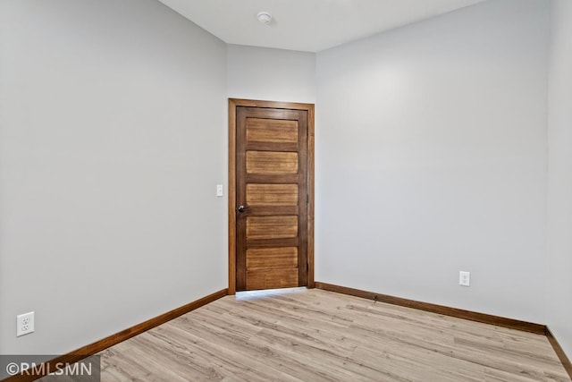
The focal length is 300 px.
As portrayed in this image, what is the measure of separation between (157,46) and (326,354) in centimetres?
273

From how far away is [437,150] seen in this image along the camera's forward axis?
2.68m

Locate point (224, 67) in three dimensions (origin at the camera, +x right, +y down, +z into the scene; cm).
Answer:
(-66, -133, 317)

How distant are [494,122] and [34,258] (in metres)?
3.40

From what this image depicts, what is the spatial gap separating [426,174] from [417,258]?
80cm

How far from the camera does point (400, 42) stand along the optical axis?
112 inches

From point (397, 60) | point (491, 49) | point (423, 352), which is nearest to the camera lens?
point (423, 352)

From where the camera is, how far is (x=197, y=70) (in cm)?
285

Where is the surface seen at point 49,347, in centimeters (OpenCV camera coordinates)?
(-146, 96, 182)

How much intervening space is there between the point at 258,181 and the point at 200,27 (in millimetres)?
1613

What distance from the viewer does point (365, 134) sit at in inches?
121

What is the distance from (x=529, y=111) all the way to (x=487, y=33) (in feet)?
2.40

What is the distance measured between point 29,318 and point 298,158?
2.55 metres

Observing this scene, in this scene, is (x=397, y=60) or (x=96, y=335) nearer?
(x=96, y=335)

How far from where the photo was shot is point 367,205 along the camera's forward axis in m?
3.06

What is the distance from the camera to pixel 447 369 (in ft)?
6.03

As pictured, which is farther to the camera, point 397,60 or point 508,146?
point 397,60

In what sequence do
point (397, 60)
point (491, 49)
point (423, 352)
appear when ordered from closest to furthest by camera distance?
point (423, 352)
point (491, 49)
point (397, 60)

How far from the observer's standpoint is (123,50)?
2.22 m

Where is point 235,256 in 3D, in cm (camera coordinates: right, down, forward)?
(-55, 71, 321)

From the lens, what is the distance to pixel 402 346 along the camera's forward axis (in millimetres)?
2111

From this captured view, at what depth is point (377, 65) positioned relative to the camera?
2.98 meters

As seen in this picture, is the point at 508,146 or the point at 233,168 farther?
the point at 233,168
